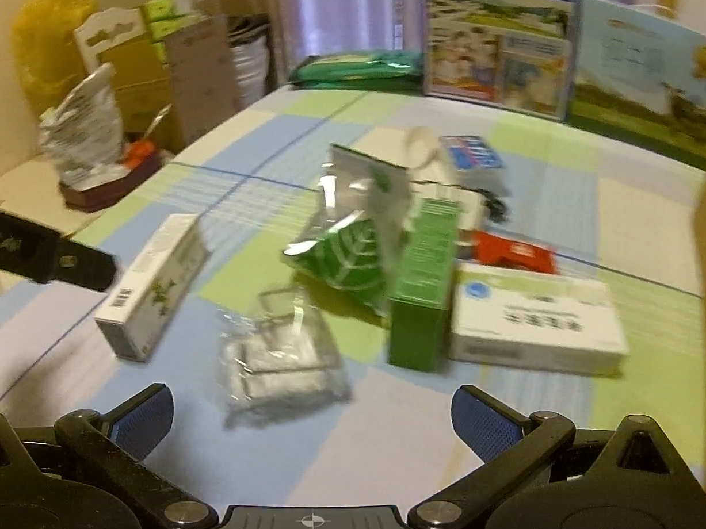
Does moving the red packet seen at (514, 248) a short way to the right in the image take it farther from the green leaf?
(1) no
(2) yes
2
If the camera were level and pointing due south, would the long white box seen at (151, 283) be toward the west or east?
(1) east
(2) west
1
